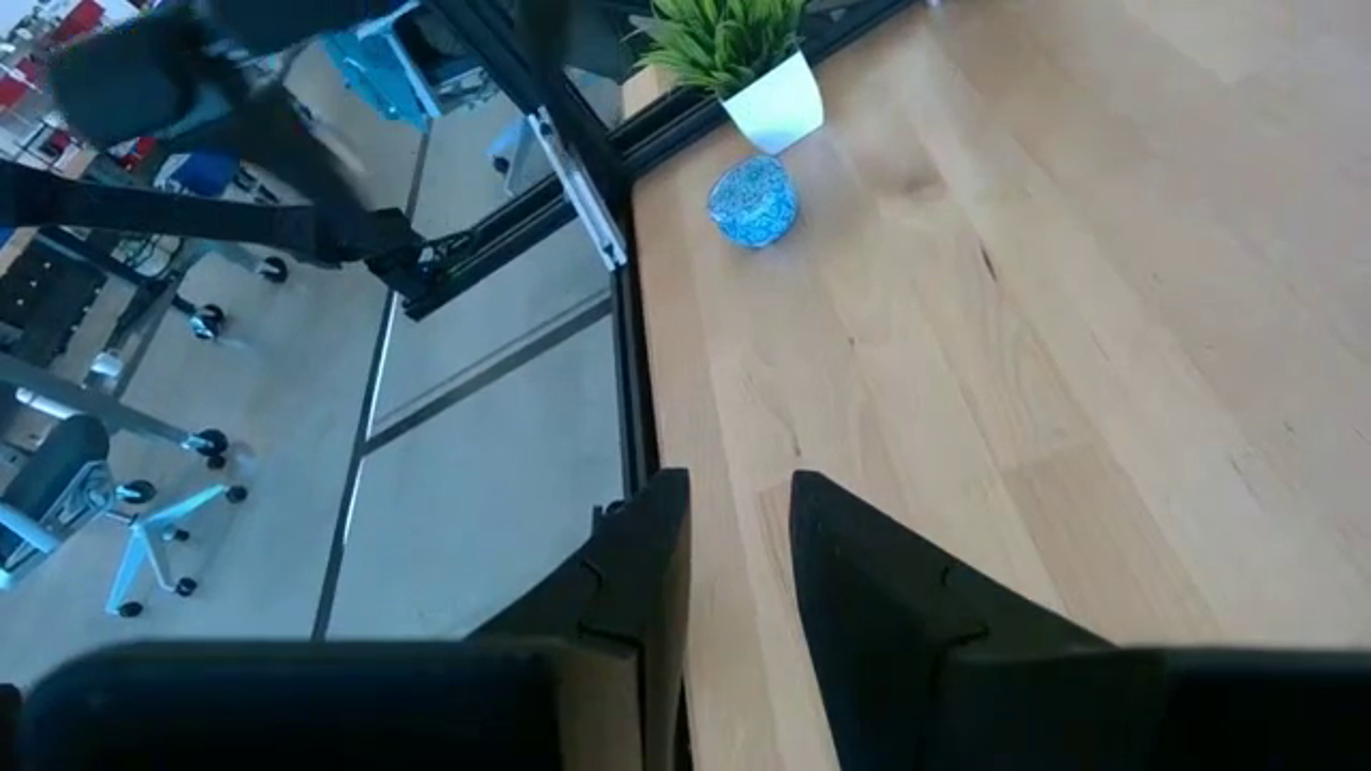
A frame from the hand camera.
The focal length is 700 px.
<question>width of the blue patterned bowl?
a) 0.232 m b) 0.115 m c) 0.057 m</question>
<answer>c</answer>
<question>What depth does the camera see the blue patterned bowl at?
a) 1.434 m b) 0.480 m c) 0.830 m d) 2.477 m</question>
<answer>b</answer>
